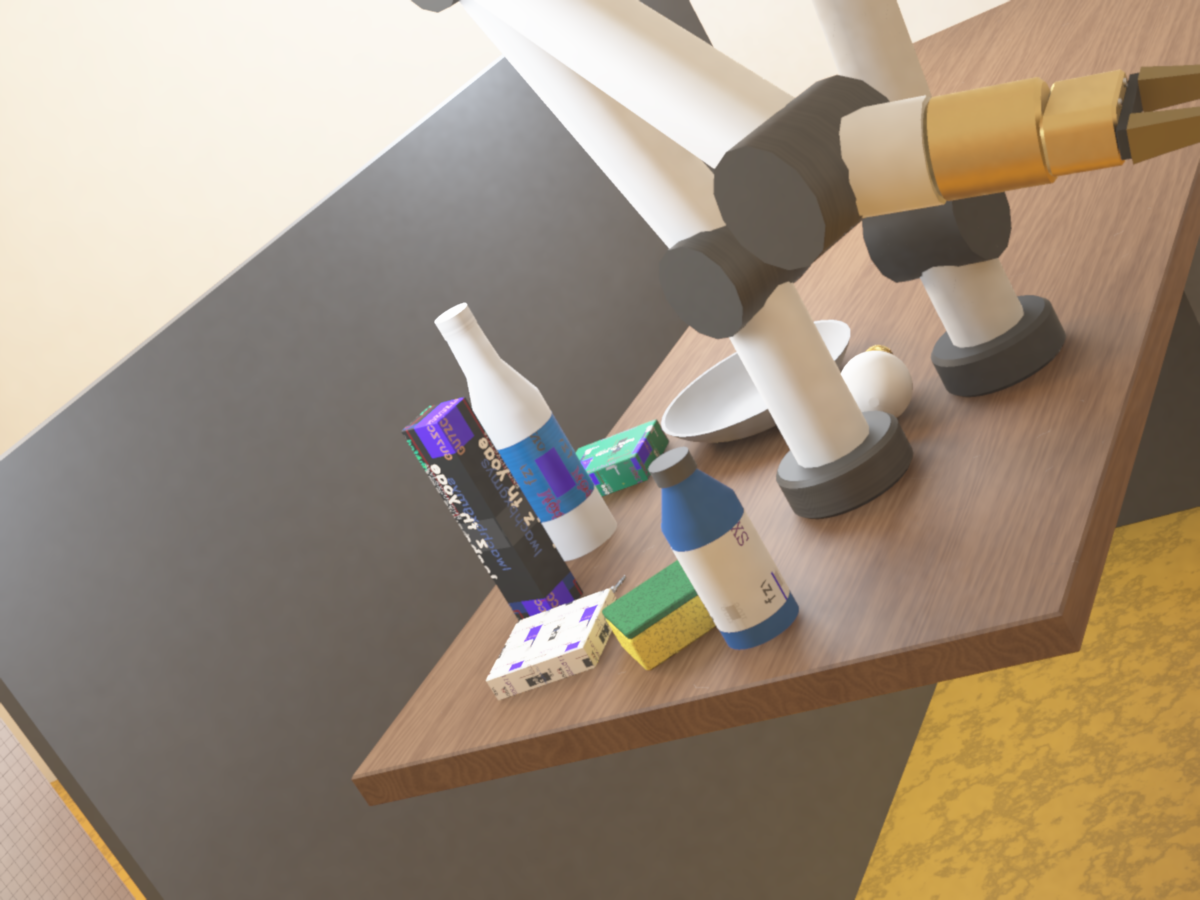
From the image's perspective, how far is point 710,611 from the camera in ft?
4.065

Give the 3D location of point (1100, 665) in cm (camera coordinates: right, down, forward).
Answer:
(72.8, 31.3, 265.6)

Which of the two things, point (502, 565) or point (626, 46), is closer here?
point (626, 46)

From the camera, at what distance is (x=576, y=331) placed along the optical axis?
2.290 meters

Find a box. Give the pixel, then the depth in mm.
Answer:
[623,457], 1630 mm

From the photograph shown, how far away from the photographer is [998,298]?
4.573 feet

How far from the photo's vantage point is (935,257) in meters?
1.373

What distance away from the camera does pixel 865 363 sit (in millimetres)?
1434

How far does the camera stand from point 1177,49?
1.955 meters

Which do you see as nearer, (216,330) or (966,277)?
(966,277)

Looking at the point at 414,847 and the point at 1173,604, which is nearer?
the point at 414,847

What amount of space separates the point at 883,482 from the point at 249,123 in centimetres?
278.2

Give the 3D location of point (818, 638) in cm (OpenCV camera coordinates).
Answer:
(14.3, 12.3, 119.7)

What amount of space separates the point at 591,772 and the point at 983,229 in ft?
3.051

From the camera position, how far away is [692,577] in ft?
4.028

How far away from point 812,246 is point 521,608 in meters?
0.556

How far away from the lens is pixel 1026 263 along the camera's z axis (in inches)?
63.61

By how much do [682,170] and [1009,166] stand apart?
0.379 m
